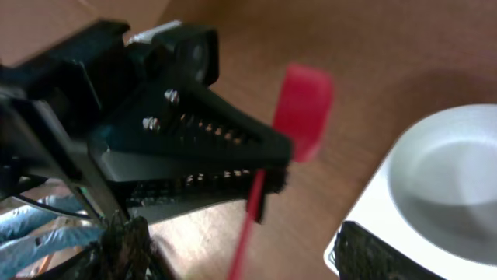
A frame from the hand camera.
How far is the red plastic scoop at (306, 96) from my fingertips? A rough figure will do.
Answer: 7 cm.
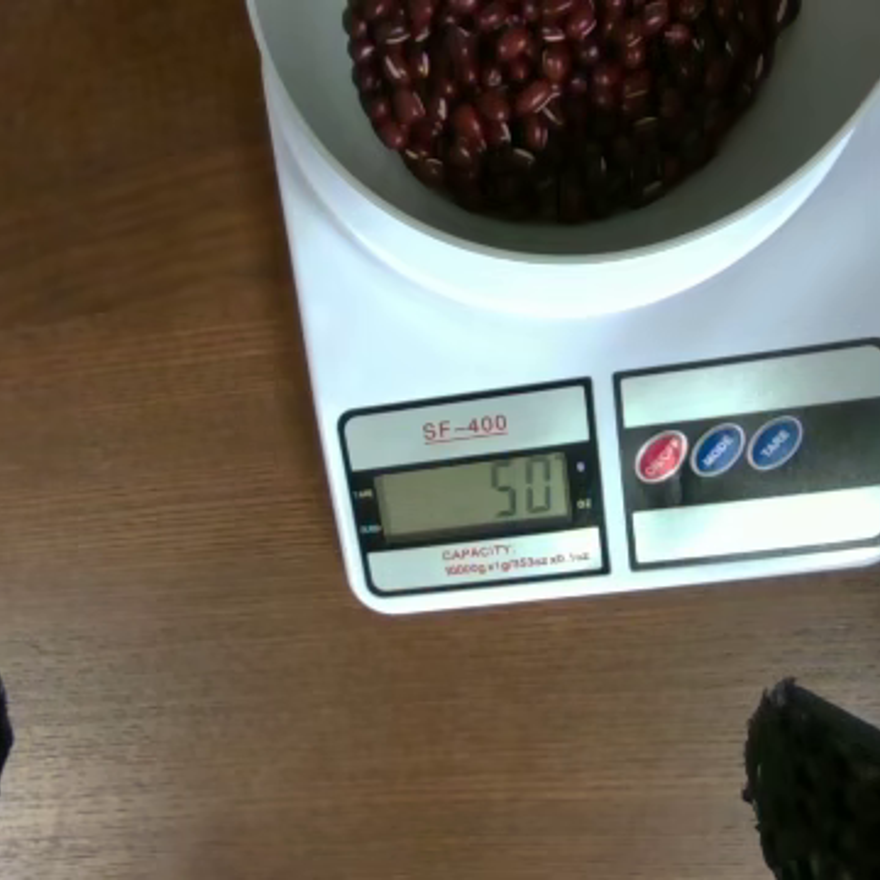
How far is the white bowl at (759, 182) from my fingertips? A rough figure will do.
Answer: 12 cm.
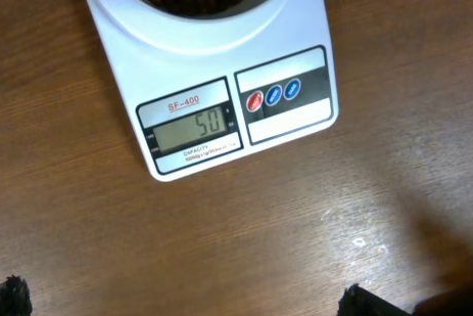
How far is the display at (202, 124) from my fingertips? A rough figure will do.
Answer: 17 cm.
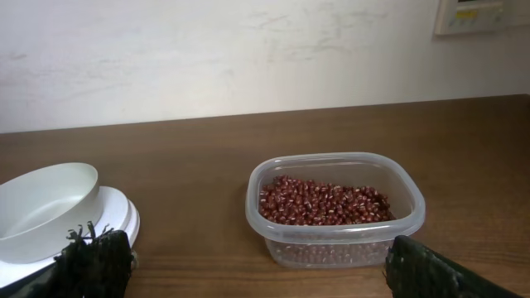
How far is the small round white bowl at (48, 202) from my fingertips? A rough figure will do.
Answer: 35 cm.
